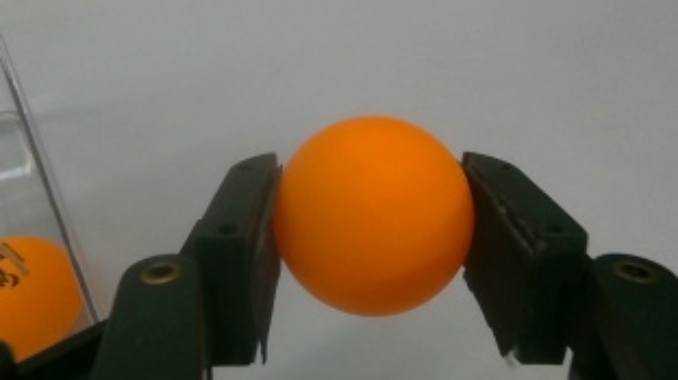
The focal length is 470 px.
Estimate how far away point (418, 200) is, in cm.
7.1
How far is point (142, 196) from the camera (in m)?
0.212
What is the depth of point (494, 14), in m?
0.353
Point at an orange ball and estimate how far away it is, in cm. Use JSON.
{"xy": [372, 216], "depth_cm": 7.0}
